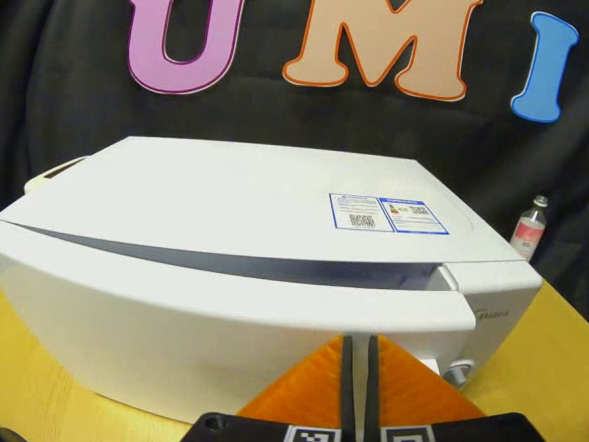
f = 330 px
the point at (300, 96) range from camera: 54.4 cm
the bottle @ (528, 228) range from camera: 50.4 cm
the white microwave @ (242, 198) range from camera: 22.4 cm
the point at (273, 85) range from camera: 54.0 cm
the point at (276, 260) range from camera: 16.5 cm
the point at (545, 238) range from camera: 63.9 cm
